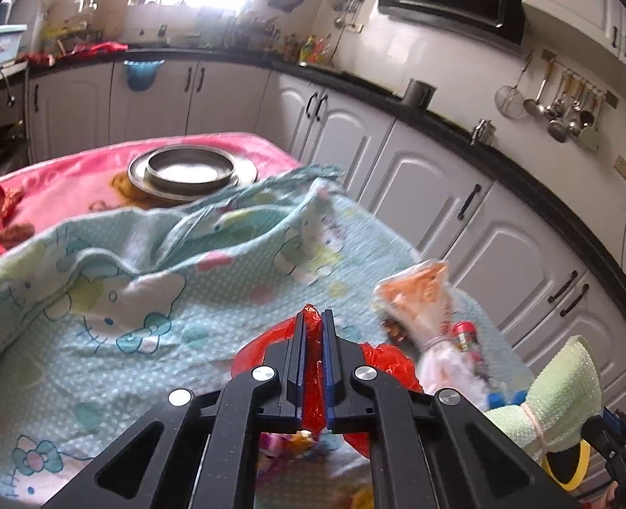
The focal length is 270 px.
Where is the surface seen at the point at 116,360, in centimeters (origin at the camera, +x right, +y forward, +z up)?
(-13.7, 13.8, -7.3)

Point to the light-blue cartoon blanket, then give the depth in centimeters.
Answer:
(94, 330), 14.4 centimeters

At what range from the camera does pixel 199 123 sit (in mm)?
1170

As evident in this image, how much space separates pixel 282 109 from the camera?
48.03 inches

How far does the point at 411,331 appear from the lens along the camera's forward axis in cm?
23.1

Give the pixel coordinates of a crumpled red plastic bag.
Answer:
(311,374)

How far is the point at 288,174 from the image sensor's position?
1.366ft

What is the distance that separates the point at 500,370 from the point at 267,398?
0.339 meters

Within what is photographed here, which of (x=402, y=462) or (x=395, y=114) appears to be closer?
(x=402, y=462)

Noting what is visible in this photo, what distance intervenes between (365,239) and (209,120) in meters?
1.230

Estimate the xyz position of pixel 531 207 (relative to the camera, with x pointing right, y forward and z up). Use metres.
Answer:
(0.604, 0.549, 0.133)

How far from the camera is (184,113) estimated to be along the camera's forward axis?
1076 millimetres

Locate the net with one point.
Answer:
(563, 391)

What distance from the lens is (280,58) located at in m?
1.349

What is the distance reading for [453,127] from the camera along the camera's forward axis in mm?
1031

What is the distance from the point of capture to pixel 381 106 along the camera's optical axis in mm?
823

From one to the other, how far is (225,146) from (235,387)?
49.7 cm

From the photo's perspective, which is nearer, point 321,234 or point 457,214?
point 321,234

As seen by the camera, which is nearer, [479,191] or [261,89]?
[479,191]

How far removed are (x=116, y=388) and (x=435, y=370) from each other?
0.806 feet
